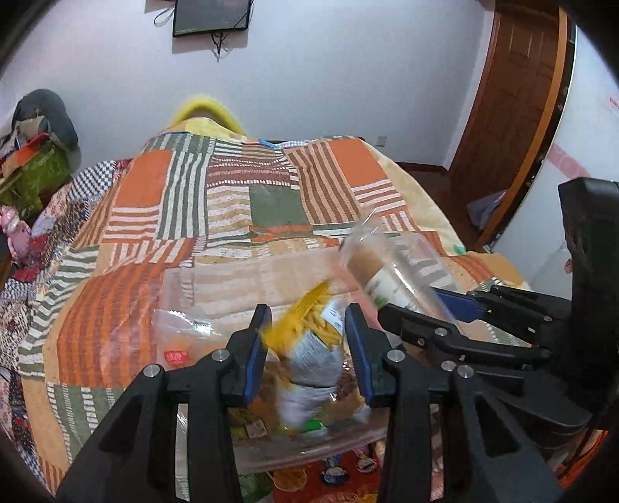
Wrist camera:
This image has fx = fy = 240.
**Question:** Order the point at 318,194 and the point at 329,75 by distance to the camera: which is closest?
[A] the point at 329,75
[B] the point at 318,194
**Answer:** B

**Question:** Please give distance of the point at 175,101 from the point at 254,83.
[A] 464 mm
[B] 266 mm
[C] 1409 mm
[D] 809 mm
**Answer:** A

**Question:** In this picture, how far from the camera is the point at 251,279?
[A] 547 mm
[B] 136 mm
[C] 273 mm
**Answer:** C

